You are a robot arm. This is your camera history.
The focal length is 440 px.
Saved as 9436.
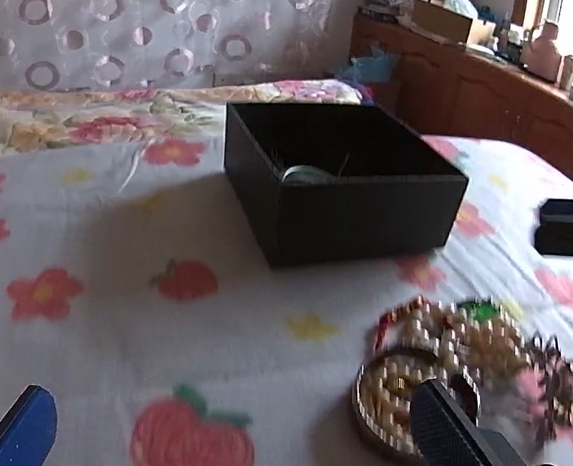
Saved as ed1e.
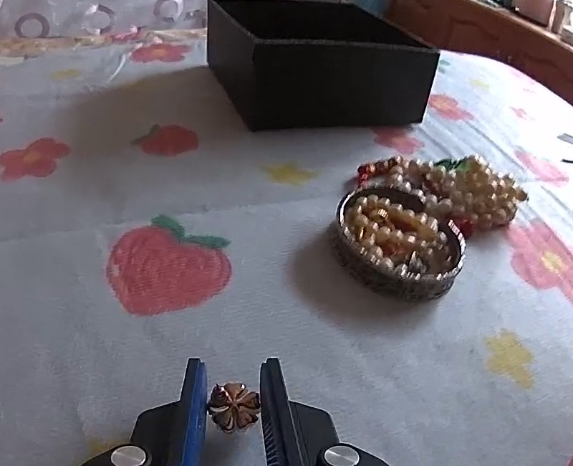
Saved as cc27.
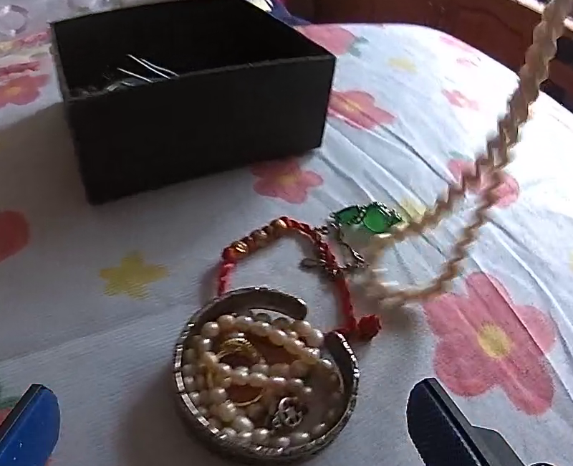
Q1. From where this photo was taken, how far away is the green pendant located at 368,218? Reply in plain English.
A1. About 194 mm from the camera.

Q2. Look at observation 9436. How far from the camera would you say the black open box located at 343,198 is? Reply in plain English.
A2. Depth: 234 mm.

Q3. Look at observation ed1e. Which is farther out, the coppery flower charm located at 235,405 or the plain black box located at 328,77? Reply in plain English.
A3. It's the plain black box.

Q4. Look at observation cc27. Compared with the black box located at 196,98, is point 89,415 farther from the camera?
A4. No

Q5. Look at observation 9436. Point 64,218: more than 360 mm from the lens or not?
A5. No

